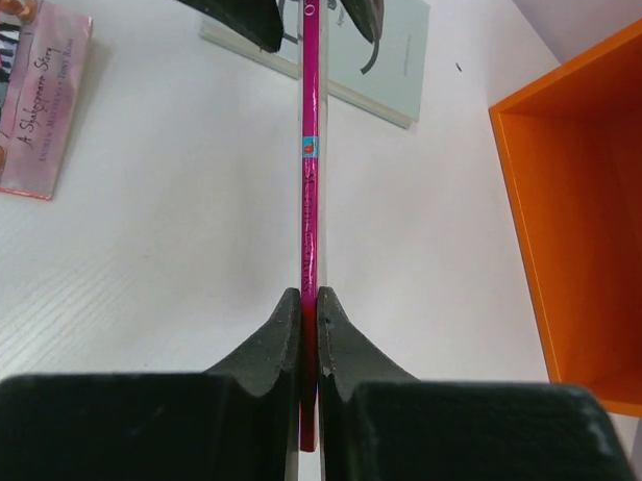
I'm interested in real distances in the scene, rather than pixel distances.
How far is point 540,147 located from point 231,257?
0.406 meters

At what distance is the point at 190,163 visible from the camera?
312mm

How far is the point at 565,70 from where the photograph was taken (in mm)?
404

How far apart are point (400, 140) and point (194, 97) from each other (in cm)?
20.2

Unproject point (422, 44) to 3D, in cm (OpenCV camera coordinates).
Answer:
(10.8, -20.8, 43.1)

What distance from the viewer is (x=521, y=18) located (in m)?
0.559

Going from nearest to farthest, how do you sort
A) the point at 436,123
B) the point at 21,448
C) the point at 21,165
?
1. the point at 21,448
2. the point at 21,165
3. the point at 436,123

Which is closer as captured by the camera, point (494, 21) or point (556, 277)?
point (556, 277)

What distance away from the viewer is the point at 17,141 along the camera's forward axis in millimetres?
257

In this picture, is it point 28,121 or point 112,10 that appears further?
point 112,10

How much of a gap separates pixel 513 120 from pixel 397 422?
528 millimetres

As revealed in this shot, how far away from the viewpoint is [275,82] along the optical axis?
359 mm

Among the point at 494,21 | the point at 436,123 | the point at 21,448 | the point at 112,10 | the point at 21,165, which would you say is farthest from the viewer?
the point at 494,21

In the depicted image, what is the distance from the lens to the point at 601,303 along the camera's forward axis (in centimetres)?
49.2

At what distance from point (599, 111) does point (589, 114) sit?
1.3 cm

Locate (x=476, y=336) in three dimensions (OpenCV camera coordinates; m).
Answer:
(0.156, 0.096, 0.406)

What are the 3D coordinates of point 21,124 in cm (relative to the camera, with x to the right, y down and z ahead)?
(-19.2, -7.4, 25.8)

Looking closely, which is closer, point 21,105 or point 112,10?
point 21,105

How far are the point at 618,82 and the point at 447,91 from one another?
0.600ft

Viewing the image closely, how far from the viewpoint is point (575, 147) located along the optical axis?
1.747ft

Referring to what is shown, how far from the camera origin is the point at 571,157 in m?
0.524

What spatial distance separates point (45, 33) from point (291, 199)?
0.663 ft

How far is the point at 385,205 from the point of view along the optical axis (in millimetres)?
387
